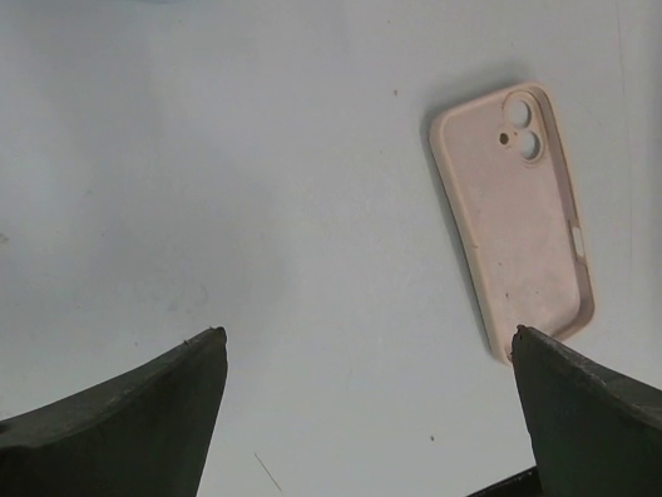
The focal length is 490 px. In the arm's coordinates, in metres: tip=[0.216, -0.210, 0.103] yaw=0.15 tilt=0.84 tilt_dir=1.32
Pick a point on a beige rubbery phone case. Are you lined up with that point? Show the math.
Beige rubbery phone case: pixel (512, 197)
Spot straight below the gripper: (292, 291)
Error right in the picture ≈ 0.127 m
Error up in the picture ≈ 0.045 m
Picture right, in the arm's axes = (cos(yaw), sin(yaw)) = (cos(0.15), sin(0.15)) = (0.989, 0.149)
Picture up, in the arm's axes = (-sin(yaw), cos(yaw)) = (-0.149, 0.989)
Move = error right * picture right + error up * picture up = 0.127 * (0.989, 0.149) + 0.045 * (-0.149, 0.989) = (0.119, 0.063) m
New position = tip + move = (0.216, -0.210) + (0.119, 0.063) = (0.335, -0.147) m
Length of the move = sqrt(0.119^2 + 0.063^2) = 0.135 m
Lined up (within 0.02 m)? 0.135 >= 0.02, so no
